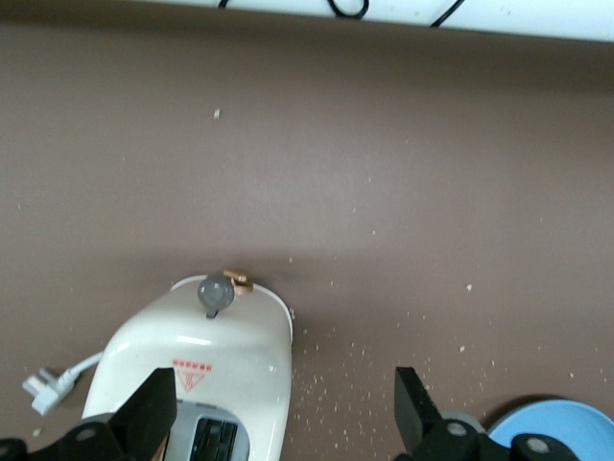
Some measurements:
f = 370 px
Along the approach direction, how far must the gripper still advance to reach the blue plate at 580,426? 24.0 centimetres in the pointing direction.
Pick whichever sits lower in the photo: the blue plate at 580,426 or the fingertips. The blue plate at 580,426 is lower in the photo.
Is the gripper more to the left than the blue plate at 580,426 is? yes
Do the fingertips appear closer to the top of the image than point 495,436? Yes.
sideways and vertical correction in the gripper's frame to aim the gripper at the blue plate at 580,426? Move 31.6 centimetres to the right and 17.7 centimetres down.
